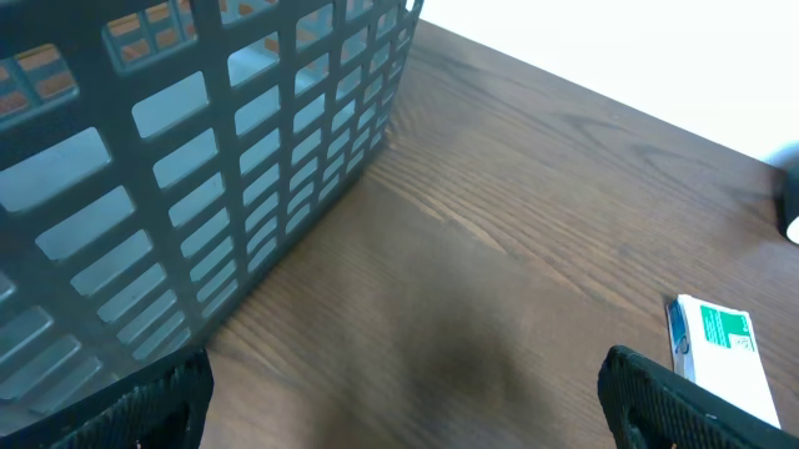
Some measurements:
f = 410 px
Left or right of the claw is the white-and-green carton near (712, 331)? right
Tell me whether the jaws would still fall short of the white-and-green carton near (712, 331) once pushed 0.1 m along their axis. yes
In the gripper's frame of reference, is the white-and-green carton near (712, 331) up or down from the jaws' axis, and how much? down by 0.134 m
